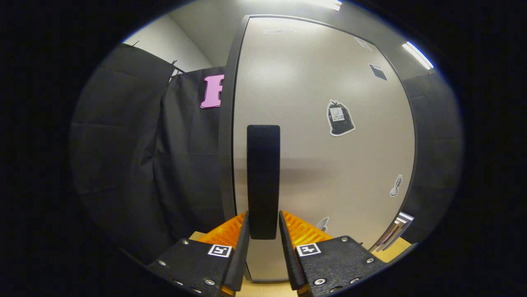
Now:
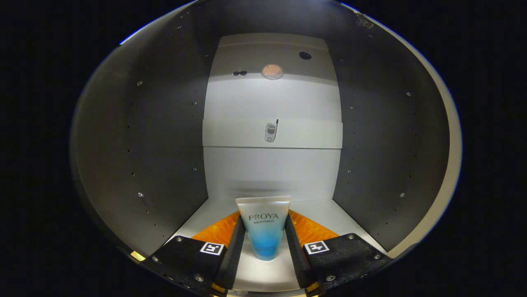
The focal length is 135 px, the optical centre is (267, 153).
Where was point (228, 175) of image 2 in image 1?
hidden
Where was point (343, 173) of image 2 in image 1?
hidden
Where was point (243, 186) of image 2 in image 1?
hidden
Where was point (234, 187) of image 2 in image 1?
hidden
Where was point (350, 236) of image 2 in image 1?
on the gripper
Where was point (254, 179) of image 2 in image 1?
hidden
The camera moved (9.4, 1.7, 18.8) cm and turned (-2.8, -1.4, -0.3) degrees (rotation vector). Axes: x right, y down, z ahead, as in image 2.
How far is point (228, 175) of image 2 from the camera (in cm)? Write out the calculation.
Match in image 1: hidden, so can't triangulate
Estimated depth ≈ 29.7 cm
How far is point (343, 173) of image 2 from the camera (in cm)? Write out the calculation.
Match in image 1: hidden, so can't triangulate
Estimated depth ≈ 27.9 cm
